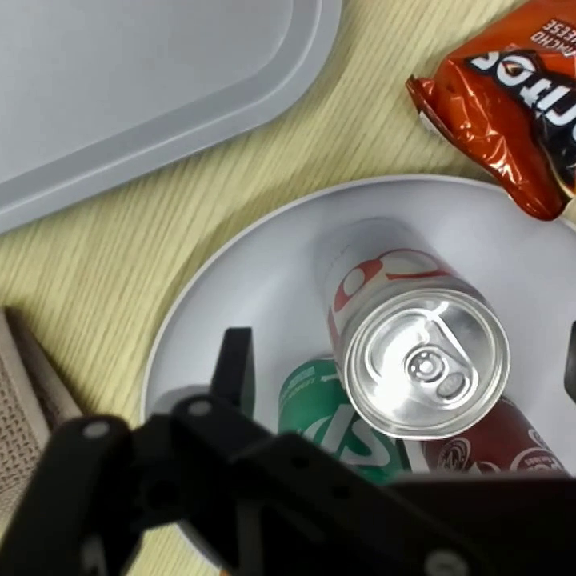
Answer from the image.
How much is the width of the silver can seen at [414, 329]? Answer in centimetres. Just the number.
5.2
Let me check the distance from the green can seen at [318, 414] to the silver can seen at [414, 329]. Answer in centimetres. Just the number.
7.8
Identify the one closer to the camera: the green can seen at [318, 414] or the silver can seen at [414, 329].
silver can
